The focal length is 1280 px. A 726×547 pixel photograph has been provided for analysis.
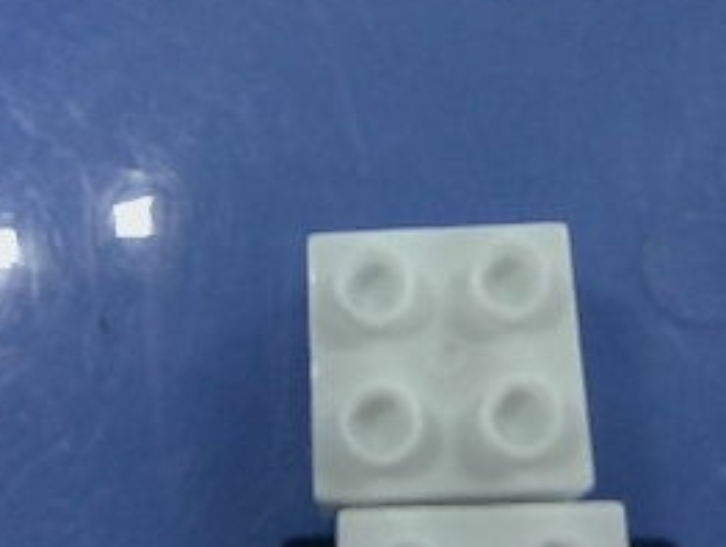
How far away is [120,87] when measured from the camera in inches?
7.33

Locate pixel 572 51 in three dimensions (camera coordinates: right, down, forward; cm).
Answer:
(3.1, -3.3, 18.6)

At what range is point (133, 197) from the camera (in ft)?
0.59

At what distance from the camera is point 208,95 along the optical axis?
0.18 metres

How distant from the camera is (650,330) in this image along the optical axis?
0.17 m

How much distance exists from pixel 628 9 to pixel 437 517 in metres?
0.08

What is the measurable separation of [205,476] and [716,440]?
0.218 ft

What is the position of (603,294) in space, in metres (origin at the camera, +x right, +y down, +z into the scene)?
(0.033, 0.003, 0.175)

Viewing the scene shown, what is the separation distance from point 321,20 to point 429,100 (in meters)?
0.02

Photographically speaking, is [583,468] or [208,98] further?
[208,98]

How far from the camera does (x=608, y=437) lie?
170 mm

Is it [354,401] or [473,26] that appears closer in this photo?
[354,401]

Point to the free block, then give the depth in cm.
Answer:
(448, 360), 15.3 cm

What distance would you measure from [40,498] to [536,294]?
2.74 inches

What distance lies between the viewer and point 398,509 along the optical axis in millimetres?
146

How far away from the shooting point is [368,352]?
15.4 centimetres

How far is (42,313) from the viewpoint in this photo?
177 millimetres
